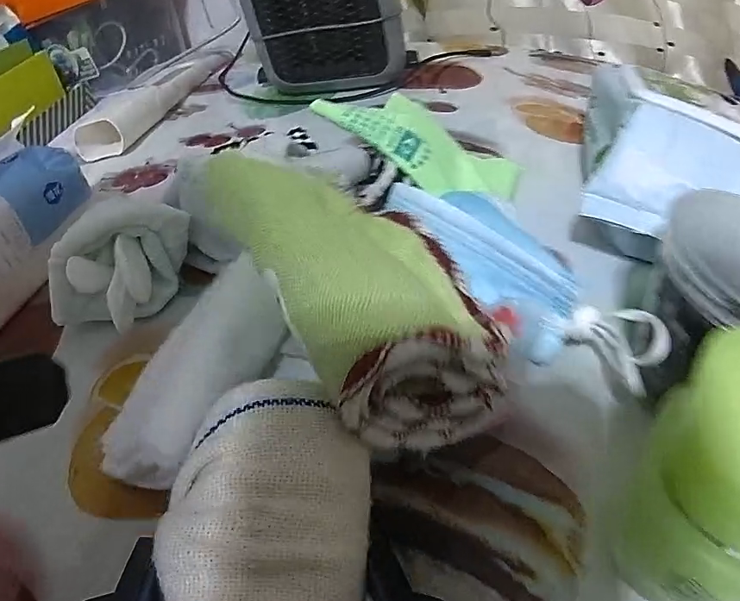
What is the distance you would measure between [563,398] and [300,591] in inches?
4.61

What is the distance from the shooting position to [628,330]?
0.16 metres

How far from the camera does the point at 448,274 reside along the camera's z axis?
0.422 feet

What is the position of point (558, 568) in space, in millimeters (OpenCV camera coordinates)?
(55, 69, 126)

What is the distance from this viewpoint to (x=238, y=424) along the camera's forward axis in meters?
0.11

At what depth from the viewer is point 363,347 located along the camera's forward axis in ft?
0.36

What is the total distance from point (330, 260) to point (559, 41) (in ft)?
1.72

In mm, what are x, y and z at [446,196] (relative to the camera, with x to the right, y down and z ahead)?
(33, -45, 222)

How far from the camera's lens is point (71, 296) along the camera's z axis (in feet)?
0.67

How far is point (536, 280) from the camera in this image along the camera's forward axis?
0.17 m

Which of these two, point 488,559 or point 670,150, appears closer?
point 488,559

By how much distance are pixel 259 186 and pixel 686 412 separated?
0.12 m

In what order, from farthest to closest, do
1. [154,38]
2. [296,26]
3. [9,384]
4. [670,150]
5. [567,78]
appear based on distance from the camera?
[154,38] > [567,78] > [296,26] > [670,150] > [9,384]

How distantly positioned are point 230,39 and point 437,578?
29.55 inches

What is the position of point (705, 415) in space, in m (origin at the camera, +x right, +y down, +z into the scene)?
(0.069, 0.018, 0.090)

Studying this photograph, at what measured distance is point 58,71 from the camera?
0.59m

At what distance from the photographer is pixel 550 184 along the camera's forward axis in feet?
0.91

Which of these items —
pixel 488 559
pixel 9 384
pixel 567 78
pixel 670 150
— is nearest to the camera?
pixel 9 384

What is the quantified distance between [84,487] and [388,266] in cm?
13.0

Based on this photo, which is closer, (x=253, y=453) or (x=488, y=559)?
(x=253, y=453)

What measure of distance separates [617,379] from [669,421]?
7.0cm

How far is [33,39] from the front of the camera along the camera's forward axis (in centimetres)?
55.4

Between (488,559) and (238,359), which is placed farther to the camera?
(238,359)
